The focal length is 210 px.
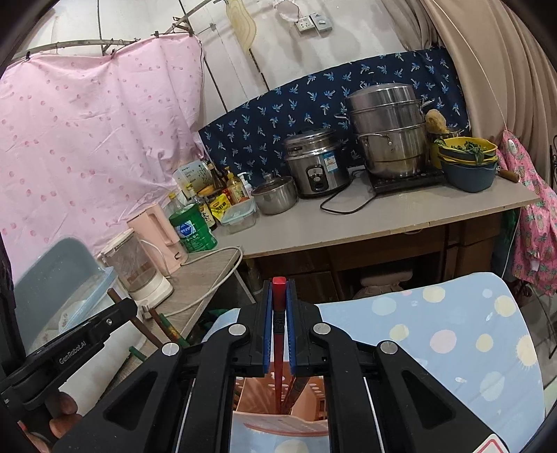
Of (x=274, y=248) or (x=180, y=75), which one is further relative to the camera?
(x=180, y=75)

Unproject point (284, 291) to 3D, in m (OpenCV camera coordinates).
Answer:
(0.002, 0.030, 0.112)

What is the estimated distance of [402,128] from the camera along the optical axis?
537mm

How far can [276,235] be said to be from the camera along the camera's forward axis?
71.6 cm

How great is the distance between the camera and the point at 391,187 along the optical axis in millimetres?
654

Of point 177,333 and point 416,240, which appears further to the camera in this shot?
point 416,240

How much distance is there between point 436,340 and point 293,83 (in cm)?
108.8

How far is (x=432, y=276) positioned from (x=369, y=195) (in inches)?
18.74

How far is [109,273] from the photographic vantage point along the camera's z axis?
0.359 meters

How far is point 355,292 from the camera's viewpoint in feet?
3.397

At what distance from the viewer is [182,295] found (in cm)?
54.2

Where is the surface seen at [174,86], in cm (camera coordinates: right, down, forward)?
(-56.1, -78.6, 84.4)

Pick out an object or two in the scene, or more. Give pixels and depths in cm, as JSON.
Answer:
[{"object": "light blue dotted cloth", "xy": [453, 331], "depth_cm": 24.1}, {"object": "red chopstick", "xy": [279, 284], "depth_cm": 11.2}]

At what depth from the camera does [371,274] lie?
0.994 m

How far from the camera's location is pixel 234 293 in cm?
71.6

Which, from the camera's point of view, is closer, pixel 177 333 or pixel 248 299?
pixel 177 333

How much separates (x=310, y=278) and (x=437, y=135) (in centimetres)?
77.2

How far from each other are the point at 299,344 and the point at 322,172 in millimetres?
783
